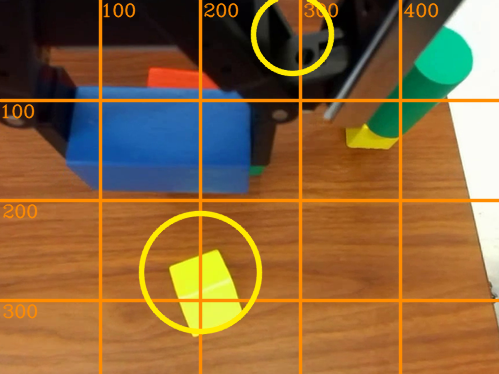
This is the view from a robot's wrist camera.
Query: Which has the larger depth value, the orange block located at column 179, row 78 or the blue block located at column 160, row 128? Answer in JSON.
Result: {"value": "orange block"}
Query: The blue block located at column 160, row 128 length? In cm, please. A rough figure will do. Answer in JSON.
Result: {"value_cm": 6}
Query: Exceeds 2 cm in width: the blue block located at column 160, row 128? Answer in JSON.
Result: {"value": true}
